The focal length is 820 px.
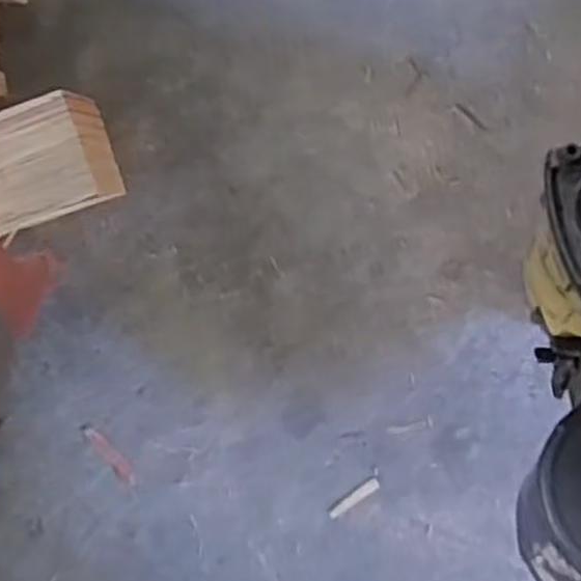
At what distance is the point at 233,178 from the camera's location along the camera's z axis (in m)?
0.645

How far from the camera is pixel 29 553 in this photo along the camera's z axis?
693 mm

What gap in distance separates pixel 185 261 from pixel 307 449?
0.178 m

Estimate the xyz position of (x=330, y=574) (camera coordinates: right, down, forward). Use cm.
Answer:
(2.9, 22.4, 68.0)

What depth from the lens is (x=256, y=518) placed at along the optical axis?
0.678 meters

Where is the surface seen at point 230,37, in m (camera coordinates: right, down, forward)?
(-0.048, -0.200, 0.633)

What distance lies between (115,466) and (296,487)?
14.8 cm

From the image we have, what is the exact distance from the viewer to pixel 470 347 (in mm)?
662

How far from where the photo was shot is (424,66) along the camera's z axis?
62.9 cm

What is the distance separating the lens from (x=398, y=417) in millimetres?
666

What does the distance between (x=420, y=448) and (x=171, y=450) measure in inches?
7.79

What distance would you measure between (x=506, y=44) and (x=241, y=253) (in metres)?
0.256

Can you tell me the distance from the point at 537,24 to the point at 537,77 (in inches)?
1.55

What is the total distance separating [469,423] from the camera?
0.667m

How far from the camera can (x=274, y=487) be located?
0.674m

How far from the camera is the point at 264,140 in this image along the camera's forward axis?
0.642 metres

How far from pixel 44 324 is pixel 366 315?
261mm

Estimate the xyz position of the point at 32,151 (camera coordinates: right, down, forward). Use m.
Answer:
(-0.181, -0.097, 0.554)
